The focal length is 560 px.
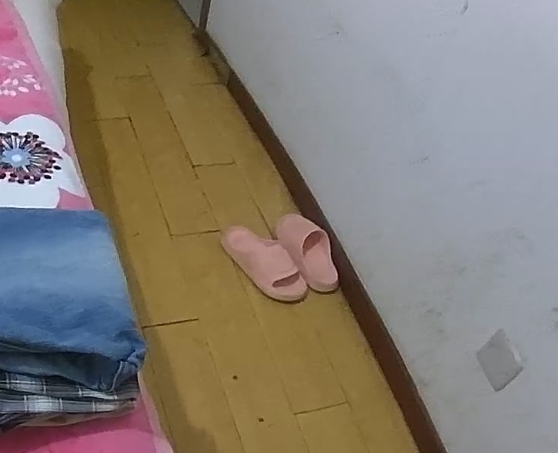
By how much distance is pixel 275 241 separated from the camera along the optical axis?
57.44 inches

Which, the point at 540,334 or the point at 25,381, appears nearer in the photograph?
the point at 25,381

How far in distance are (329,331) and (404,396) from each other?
0.23m

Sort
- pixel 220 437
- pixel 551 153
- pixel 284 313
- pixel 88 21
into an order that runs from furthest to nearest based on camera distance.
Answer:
pixel 88 21 → pixel 284 313 → pixel 220 437 → pixel 551 153

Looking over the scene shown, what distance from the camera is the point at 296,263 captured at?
1.39 metres

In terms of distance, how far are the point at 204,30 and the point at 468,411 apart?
1715 mm

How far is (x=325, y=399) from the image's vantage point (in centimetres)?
116.9

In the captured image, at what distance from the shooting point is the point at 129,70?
194.6 centimetres

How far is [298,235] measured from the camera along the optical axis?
56.62 inches

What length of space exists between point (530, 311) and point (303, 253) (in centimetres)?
64.6

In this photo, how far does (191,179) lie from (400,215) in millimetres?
624

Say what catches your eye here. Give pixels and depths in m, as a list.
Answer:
- wooden floor (200, 159): 1.651 m
- white wall (544, 105): 0.822 m

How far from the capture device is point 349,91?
1327 mm

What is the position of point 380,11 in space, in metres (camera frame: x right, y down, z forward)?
(0.227, -0.473, 1.175)

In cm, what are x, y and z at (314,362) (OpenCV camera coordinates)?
(8.0, 29.5, 123.3)

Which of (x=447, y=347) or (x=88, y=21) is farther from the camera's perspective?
(x=88, y=21)

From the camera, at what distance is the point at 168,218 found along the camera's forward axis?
144.7cm

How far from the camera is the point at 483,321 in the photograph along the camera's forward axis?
0.99 meters
